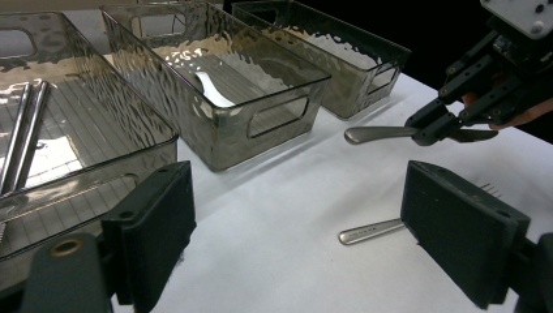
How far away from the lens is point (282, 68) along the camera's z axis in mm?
369

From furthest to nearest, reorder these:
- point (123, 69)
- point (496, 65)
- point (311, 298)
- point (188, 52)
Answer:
point (188, 52) → point (123, 69) → point (496, 65) → point (311, 298)

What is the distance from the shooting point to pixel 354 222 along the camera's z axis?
0.879ft

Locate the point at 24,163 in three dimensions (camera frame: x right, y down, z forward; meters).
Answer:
(-0.219, 0.006, 0.244)

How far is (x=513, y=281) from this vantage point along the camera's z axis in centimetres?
6.1

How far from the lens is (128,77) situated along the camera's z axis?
364 millimetres

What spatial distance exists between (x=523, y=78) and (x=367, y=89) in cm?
17.9

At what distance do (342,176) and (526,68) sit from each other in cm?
17.9

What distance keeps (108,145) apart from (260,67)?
219 mm

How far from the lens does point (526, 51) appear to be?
0.22 meters

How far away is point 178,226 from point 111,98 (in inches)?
10.10

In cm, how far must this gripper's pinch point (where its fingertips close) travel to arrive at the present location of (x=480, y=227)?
6.2

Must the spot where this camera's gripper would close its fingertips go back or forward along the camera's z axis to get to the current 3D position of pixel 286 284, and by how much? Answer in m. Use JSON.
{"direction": "forward", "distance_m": 0.099}

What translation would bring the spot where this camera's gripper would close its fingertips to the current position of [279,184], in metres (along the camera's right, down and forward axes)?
(-0.006, 0.021, 0.173)

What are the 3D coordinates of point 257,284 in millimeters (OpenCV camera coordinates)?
(-14, 94, 208)

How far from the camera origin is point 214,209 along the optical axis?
250mm

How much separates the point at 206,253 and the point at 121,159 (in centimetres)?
9.6

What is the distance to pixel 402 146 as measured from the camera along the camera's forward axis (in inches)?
14.91

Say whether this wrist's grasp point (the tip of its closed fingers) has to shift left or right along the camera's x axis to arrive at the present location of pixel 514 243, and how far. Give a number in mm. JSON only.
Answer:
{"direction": "right", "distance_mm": 41}

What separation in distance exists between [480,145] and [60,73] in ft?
1.91

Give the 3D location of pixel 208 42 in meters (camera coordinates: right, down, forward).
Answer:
(-0.113, -0.189, 0.466)

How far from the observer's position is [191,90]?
0.820 feet

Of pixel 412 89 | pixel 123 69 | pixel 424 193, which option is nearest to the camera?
pixel 424 193

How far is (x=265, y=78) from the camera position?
0.40m

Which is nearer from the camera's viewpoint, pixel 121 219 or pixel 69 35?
pixel 121 219

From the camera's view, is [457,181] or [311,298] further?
[311,298]

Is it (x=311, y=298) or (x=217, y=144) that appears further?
(x=217, y=144)
